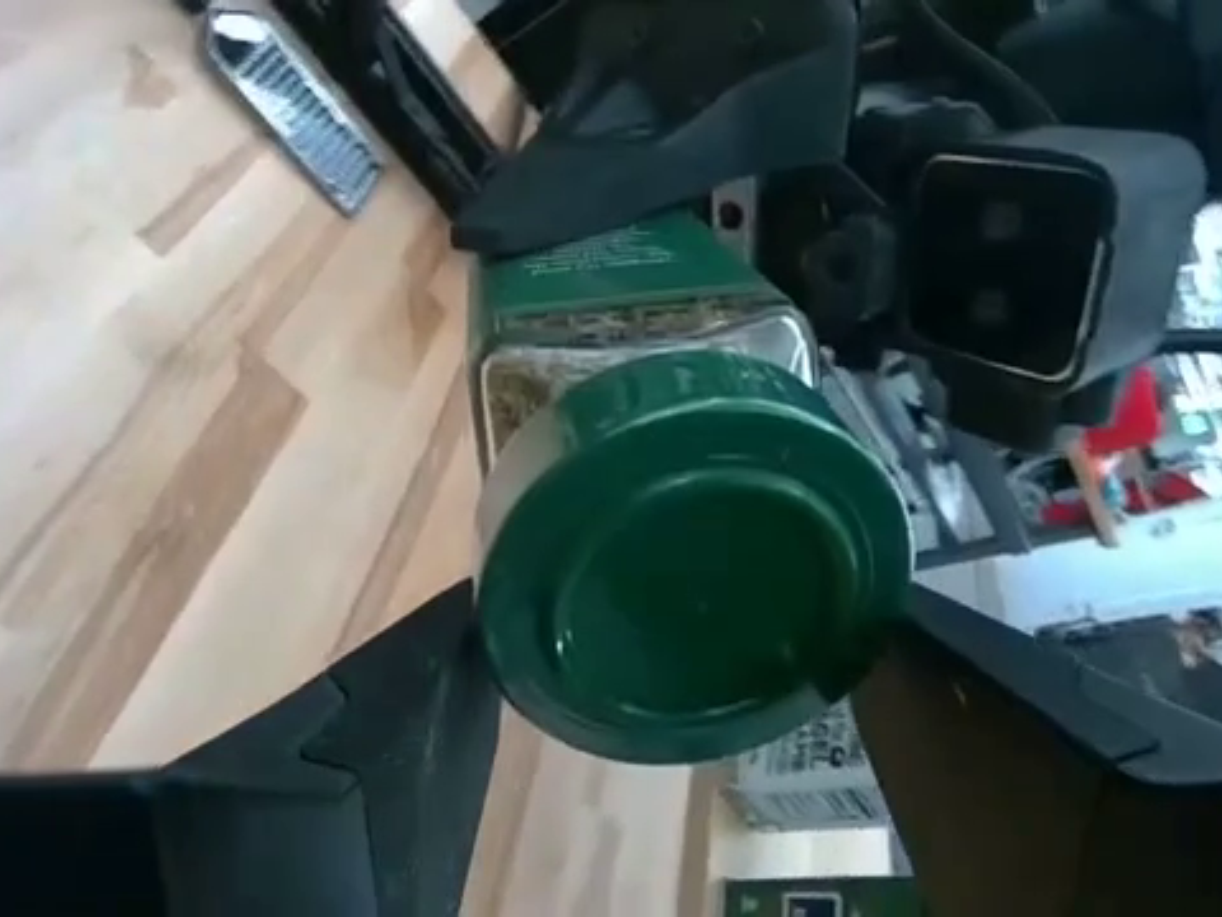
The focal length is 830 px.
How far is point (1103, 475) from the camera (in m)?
2.998
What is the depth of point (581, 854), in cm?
47.9
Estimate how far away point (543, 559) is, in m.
0.082
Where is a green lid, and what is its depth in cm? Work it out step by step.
Pixel: (693, 582)
Opposite edges: (484, 556), (910, 556)
Size in the image = 910 - 484 = 426 px
True size ≈ 4.3 cm
Distance from the camera = focal length · true size / size in the image = 830 · 4.3 / 426 = 8.4 cm
